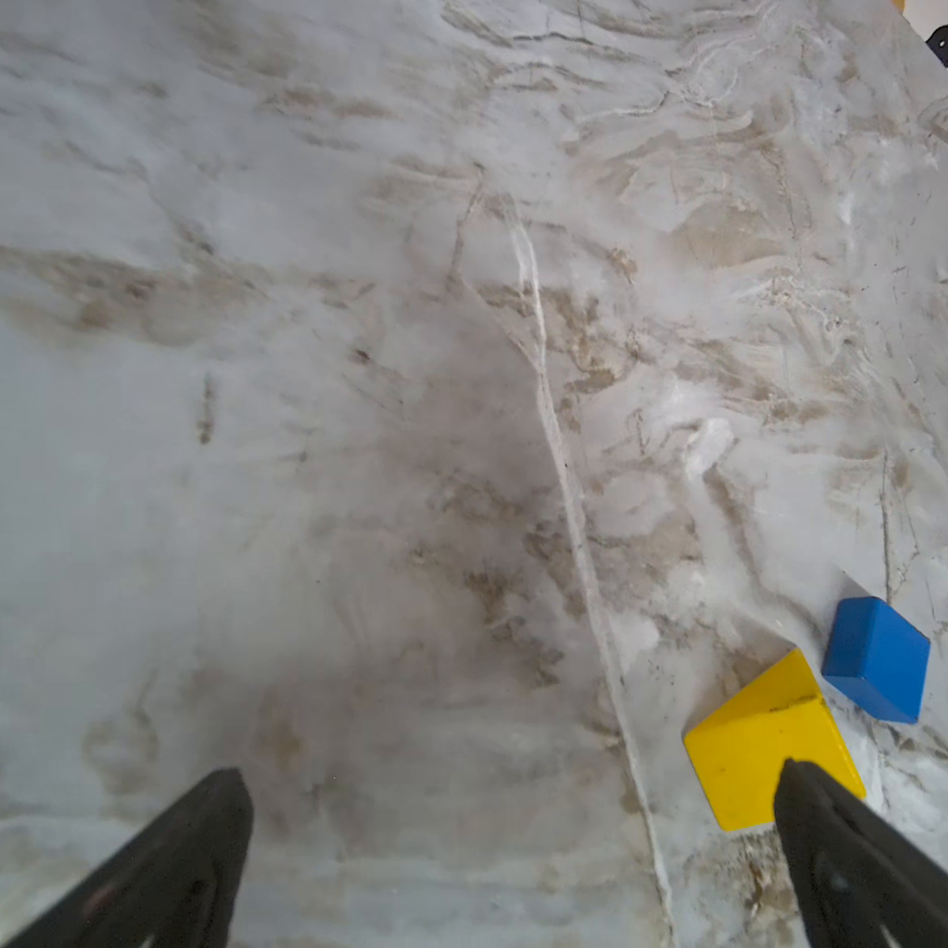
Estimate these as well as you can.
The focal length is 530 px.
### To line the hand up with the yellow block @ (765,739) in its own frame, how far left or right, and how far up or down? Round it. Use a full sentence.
To line the gripper up with the yellow block @ (765,739) in its own frame, it should move 0.07 meters right and 0.04 meters down.

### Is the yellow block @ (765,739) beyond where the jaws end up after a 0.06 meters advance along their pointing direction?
No.

